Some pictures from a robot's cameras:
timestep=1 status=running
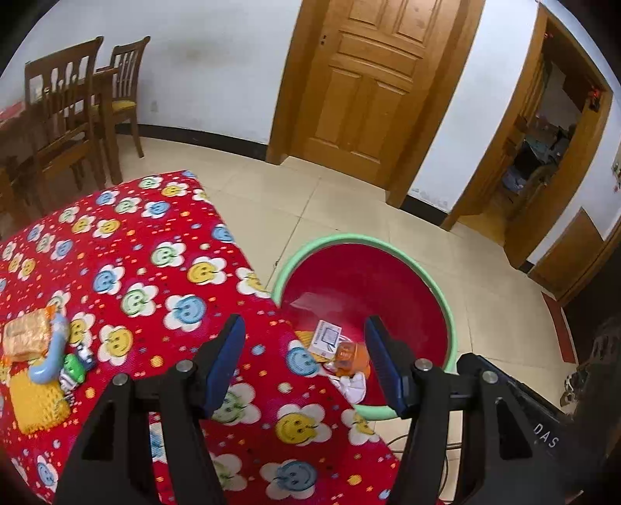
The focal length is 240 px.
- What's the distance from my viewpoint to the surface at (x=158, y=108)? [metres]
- 1.39 meters.
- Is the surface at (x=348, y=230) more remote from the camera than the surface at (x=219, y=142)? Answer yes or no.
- No.
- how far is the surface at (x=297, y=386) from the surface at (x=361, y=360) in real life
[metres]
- 0.30 meters.
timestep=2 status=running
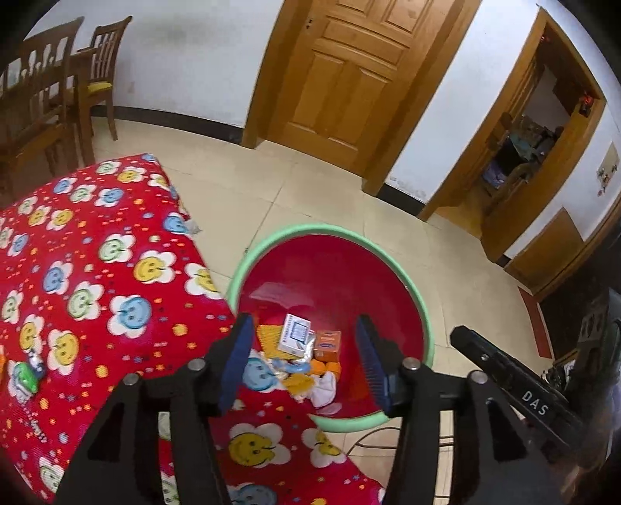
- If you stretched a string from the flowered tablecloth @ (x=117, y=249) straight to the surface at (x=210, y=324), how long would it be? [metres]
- 0.12 meters.
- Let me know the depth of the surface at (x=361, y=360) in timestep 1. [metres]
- 0.42 meters.
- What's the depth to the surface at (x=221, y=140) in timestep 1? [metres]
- 1.52 meters.
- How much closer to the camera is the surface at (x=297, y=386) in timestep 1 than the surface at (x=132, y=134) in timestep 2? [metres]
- 1.06 meters.
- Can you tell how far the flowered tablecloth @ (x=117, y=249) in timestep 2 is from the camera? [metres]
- 0.17 meters.
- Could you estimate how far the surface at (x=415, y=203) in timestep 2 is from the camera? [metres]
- 1.52 meters.
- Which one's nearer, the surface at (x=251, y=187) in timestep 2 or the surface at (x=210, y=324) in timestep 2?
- The surface at (x=210, y=324) in timestep 2.
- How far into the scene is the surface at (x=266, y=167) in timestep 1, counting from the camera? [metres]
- 1.52 meters.
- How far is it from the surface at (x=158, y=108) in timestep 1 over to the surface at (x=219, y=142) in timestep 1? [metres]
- 0.70 meters.
